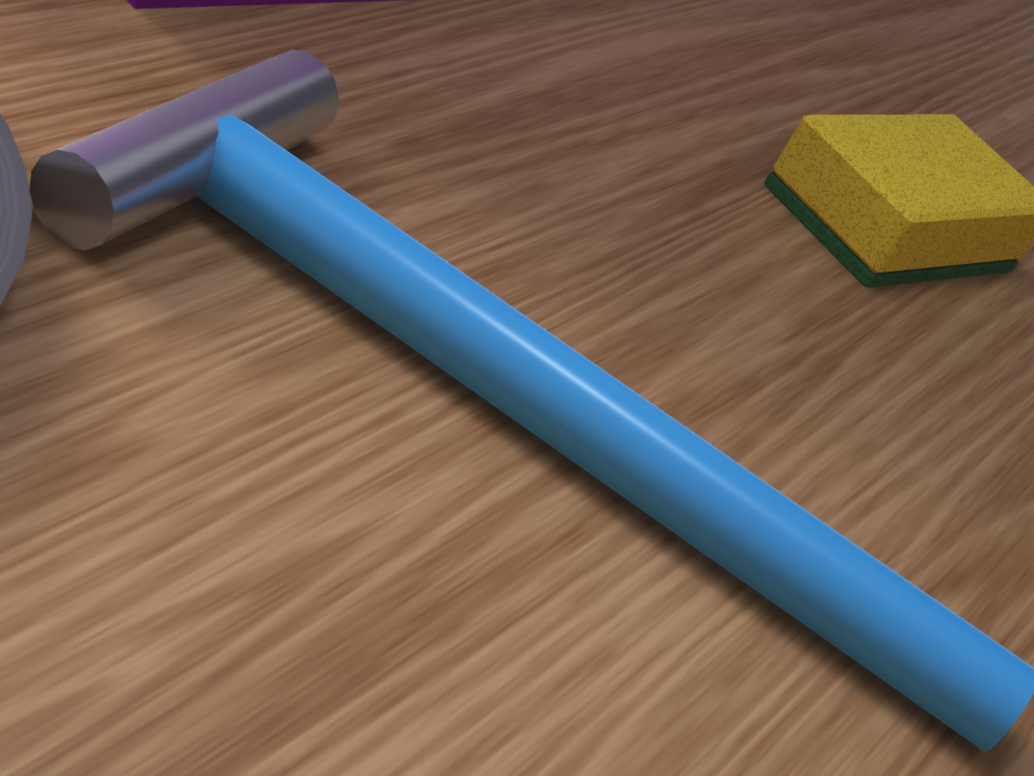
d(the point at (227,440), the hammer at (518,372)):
82 millimeters
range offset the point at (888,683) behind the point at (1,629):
99 millimeters
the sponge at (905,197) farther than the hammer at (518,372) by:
154 millimeters
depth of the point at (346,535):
420 millimeters
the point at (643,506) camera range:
465 millimeters
